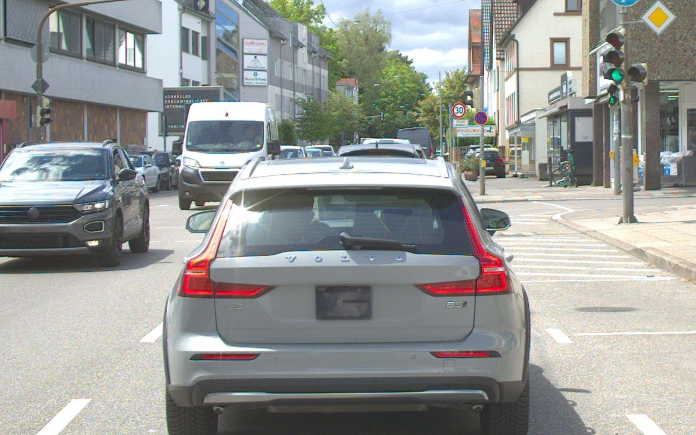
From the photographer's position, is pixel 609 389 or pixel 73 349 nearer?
pixel 609 389

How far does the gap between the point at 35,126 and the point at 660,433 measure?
55.4 m

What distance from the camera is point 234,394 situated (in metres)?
8.00

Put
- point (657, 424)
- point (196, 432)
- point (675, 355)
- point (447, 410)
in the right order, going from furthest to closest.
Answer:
point (675, 355) > point (657, 424) > point (196, 432) > point (447, 410)

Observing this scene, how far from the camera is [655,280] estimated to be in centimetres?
1913

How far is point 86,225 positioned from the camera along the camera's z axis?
2112 cm

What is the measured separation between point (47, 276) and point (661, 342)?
911 centimetres

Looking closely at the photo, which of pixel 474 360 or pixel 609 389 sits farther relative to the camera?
pixel 609 389

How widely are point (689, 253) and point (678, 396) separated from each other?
1074 centimetres

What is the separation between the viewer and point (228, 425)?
8336mm

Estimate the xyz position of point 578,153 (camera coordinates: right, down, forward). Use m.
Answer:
(8.80, -2.43, 66.61)

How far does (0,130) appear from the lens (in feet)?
195

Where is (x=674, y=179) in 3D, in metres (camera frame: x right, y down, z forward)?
(8.64, -0.99, 46.06)

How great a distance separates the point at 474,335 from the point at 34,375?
15.9ft

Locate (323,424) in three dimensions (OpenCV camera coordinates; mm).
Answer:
(-117, 972, 8320)

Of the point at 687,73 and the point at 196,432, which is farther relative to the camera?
the point at 687,73

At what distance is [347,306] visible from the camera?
8.01 metres

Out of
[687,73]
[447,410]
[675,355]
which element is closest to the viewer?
[447,410]

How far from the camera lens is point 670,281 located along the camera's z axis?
18949mm

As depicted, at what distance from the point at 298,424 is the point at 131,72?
66682mm

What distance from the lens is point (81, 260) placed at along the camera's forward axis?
2284 centimetres

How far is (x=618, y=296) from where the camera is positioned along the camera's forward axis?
17.3 m

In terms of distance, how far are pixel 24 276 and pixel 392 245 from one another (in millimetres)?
11507
